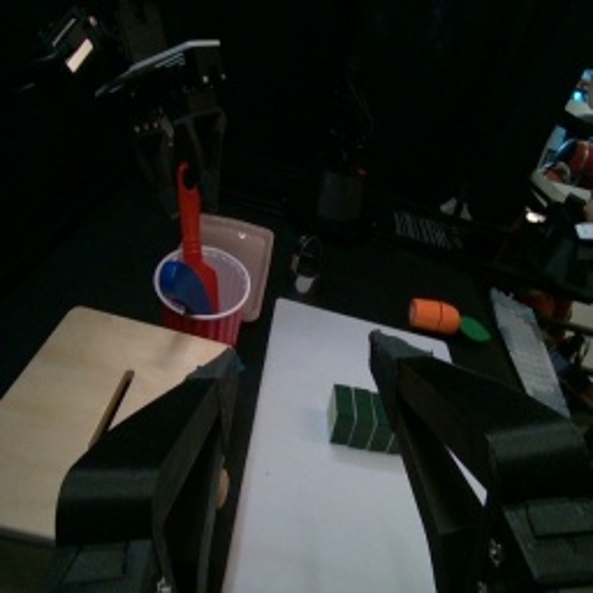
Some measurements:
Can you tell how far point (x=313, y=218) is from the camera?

71.1 cm, roughly.

